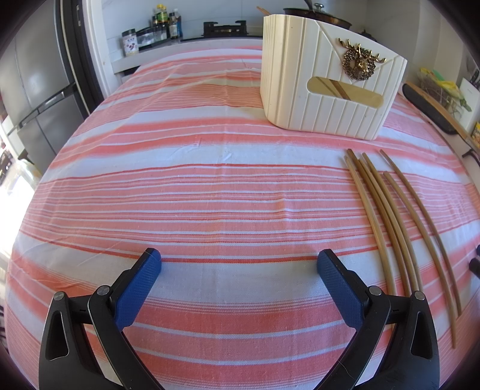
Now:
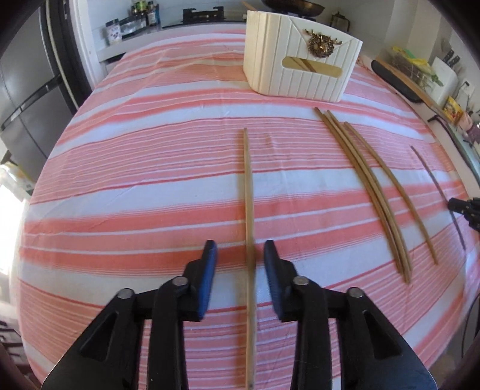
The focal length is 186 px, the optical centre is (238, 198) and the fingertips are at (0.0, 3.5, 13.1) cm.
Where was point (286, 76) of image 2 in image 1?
[312, 104]
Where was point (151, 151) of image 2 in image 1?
[124, 207]
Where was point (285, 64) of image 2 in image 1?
[311, 87]
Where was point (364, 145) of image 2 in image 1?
[404, 205]
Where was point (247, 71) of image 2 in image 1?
[264, 94]
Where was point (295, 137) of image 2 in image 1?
[319, 199]
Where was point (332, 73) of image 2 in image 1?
[371, 102]
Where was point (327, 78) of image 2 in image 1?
[365, 108]
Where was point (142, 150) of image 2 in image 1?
[115, 203]
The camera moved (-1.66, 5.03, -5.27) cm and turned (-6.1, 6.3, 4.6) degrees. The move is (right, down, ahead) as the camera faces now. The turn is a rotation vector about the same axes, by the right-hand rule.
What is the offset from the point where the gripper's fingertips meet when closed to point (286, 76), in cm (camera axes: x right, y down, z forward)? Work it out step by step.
Same point in image 1: (312, 104)
Lens distortion: too large to triangulate
Estimated depth ≈ 21.0 cm
Right of the camera ≈ 6.6 cm
Down from the camera ≈ -16.8 cm
From the fingertips = (right, down, depth) − fingertips = (6.6, -16.8, 21.0) − (0.0, 3.5, 13.1) = (6.6, -20.3, 7.9) cm
Would the fingertips close on that exact spot? no
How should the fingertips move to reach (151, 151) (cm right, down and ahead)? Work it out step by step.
Same point in image 1: (124, 207)
Lens distortion: too large to triangulate
Estimated depth ≈ 17.2 cm
Right of the camera ≈ -8.9 cm
Down from the camera ≈ -4.8 cm
From the fingertips = (right, down, depth) − fingertips = (-8.9, -4.8, 17.2) − (0.0, 3.5, 13.1) = (-8.9, -8.3, 4.1) cm
Would the fingertips close on that exact spot? no
